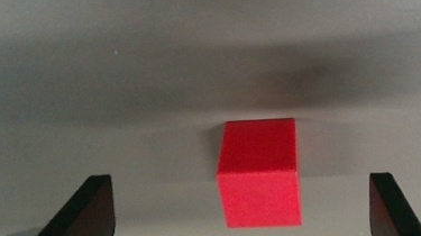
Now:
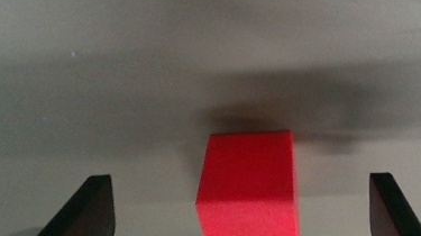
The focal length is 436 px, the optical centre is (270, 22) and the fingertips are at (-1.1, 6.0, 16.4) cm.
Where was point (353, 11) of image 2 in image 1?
out of view
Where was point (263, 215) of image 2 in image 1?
[272, 185]
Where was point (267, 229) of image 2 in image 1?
[276, 199]
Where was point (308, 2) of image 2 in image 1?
out of view
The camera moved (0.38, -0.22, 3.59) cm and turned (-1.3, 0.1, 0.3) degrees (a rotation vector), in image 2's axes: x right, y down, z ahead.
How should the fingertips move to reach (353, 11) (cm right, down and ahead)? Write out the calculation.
Match in image 1: out of view, so can't triangulate
Depth by eye ≈ 15.0 cm
Right of the camera = (x - centre x) * depth / focal length = (353 - 270) * 15.0 / 436 = 2.9 cm
Down from the camera = (y - centre y) * depth / focal length = (11 - 22) * 15.0 / 436 = -0.4 cm
From the fingertips = (right, down, depth) - fingertips = (2.9, -0.4, 15.0) - (-1.1, 6.0, 16.4) = (4.0, -6.4, -1.4) cm
Between the fingers? no
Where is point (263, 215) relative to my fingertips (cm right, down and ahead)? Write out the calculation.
Match in image 1: (272, 185)
Lens distortion: small
Without the rotation = (272, 185) rotated by (1.3, -0.1, -0.3) degrees = (272, 174)
Shift in y = 174 - 215 = -41 px
Pixels from centre = 174 - 22 = 152 px
Depth = (focal length * move down - pixels from centre * move ahead) / shift = (436 * (-0.22) - 152 * 3.59) / (-41) = (-95.92 - 545.68) / (-41) = -641.6 / (-41) = 15.6 cm
Right of the camera = (x - centre x) * depth / focal length = (263 - 270) * 15.6 / 436 = -0.3 cm
Down from the camera = (y - centre y) * depth / focal length = (215 - 22) * 15.6 / 436 = 6.9 cm
From the fingertips = (right, down, depth) - fingertips = (-0.3, 6.9, 15.6) - (-1.1, 6.0, 16.4) = (0.8, 0.9, -0.8) cm
Between the fingers? yes
